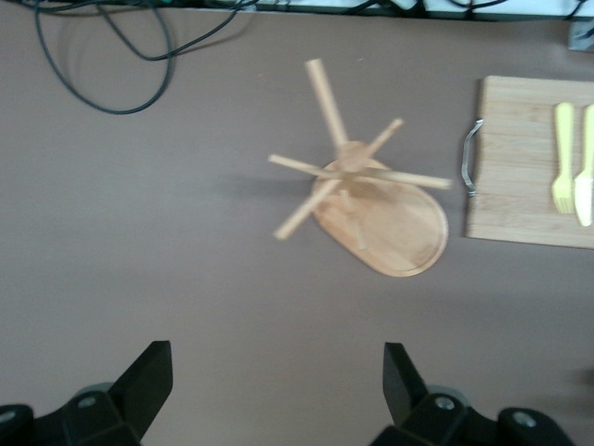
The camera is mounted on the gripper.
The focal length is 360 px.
Prompt: Is the camera closer to the wooden peg stand at pixel (380, 214) than to the spot at (152, 410)?
Response: no

Prompt: Could you estimate how far the spot at (571, 242) is from the camera?
Response: Approximately 52.1 centimetres.

Prompt: From the spot at (287, 87), how far is the wooden peg stand at pixel (380, 214)?
Response: I'd say 24.3 centimetres.

Prompt: The spot at (125, 357) and the spot at (571, 242): distance?
Response: Around 71.0 centimetres.

Prompt: Is the spot at (125, 357) nearer than 25 centimetres to the camera or not?
Response: no

Prompt: depth of the spot at (287, 87)
Response: Maybe 55.9 centimetres.

